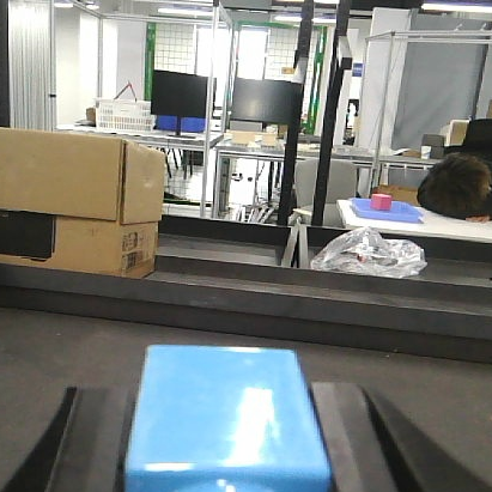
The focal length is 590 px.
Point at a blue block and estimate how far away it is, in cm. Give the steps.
Position in the image: (229, 444)
Edge pixels: (125, 459), (329, 459)
Apparent size = 329 - 125 = 204 px
Real size ≈ 2.9 cm
Distance from the camera = focal length * real size / apparent size = 590 * 2.9 / 204 = 8.4 cm
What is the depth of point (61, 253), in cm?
95.0
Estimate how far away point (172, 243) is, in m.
1.68
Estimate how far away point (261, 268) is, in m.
1.15
